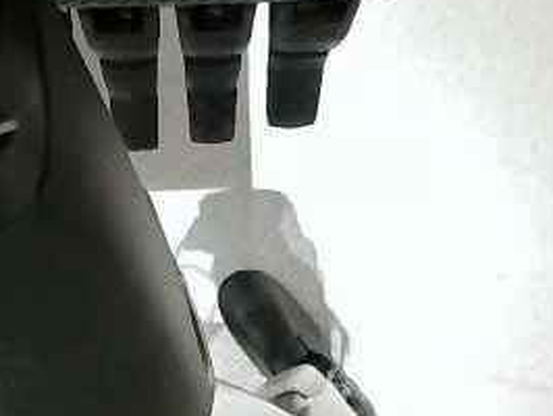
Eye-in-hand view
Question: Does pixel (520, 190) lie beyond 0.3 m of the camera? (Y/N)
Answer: Y

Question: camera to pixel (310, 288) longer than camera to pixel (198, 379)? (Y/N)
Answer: Y

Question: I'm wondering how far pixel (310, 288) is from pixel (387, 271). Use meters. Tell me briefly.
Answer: 0.077 m or so.

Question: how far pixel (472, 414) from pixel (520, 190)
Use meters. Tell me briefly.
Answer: Straight line: 0.222 m.

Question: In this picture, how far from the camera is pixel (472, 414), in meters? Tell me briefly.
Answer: Estimated at 0.647 m.

